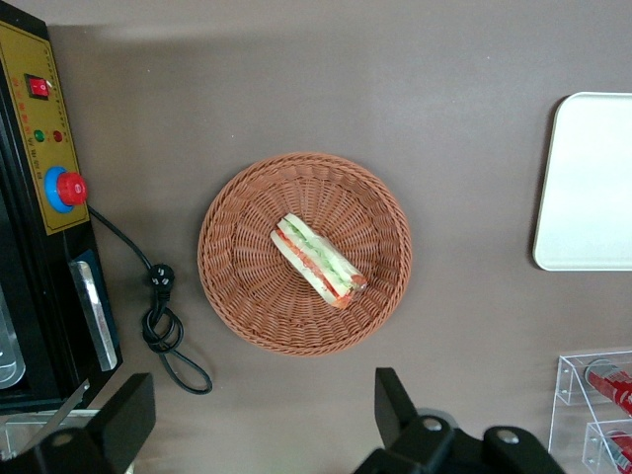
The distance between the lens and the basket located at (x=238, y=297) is 563 mm.
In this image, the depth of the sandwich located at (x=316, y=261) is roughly 485 mm.
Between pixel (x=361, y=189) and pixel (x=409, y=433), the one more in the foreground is pixel (x=409, y=433).
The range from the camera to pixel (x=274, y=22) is 503 mm.
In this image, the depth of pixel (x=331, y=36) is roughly 511 mm.
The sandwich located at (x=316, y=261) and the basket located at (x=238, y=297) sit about 151 mm from each other.
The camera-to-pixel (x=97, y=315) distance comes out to 478 mm.
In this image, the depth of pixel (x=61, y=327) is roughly 443 mm.
